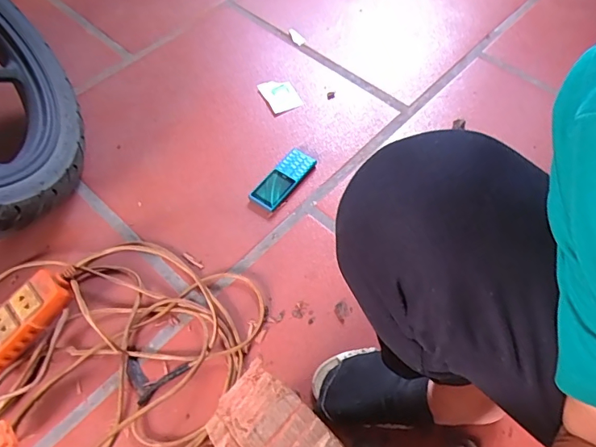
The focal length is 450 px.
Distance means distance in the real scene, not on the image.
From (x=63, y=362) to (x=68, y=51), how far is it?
62.2 cm

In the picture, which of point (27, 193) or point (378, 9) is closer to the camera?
point (27, 193)

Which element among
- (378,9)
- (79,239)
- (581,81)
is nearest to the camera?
(581,81)

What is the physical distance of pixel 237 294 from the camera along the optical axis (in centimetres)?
66.9

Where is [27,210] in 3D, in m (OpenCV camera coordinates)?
(-0.363, -0.017, 0.620)

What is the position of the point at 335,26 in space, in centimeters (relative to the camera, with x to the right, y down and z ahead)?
(8.7, -45.1, 103.8)

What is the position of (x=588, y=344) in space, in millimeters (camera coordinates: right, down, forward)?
(154, 64, 236)

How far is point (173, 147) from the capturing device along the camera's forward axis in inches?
32.11

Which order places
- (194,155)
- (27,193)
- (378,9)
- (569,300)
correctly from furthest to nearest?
(378,9)
(194,155)
(27,193)
(569,300)

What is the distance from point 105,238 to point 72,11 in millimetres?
569

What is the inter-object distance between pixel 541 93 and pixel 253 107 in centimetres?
55.6

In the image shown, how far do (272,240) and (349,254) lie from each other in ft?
1.514

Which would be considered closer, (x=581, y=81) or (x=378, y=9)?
(x=581, y=81)

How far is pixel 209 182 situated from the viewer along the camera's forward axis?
0.776 metres

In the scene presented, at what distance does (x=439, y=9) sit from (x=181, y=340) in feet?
3.017

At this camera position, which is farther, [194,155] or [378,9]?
[378,9]

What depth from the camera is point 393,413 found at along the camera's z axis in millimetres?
536

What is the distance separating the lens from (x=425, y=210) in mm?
222

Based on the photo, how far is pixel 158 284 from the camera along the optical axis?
0.684 m

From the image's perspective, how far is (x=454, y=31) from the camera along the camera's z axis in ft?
3.258

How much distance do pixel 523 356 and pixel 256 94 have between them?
0.730 meters

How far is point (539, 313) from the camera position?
9.76 inches

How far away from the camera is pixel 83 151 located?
75.7 cm
